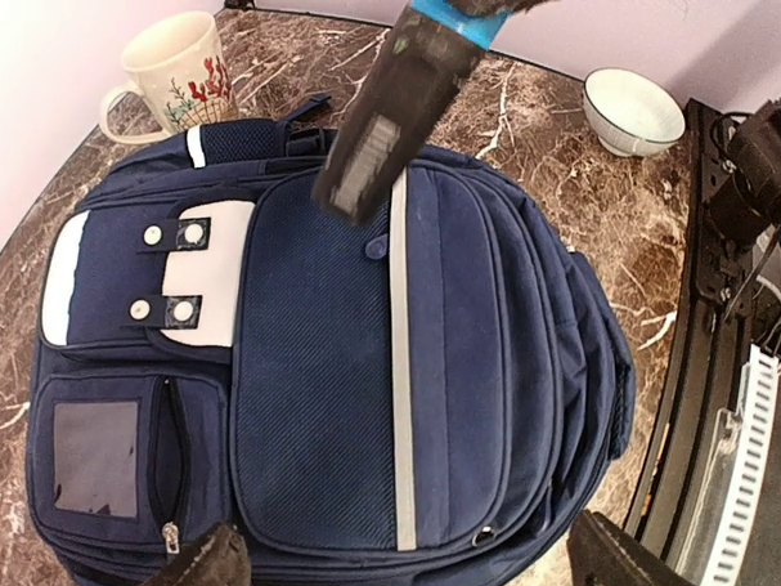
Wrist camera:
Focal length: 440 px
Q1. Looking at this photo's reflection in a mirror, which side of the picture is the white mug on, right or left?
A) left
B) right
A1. B

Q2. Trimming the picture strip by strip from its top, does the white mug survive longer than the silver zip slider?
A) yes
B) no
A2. B

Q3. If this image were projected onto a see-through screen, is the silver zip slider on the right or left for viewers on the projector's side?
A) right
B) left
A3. B

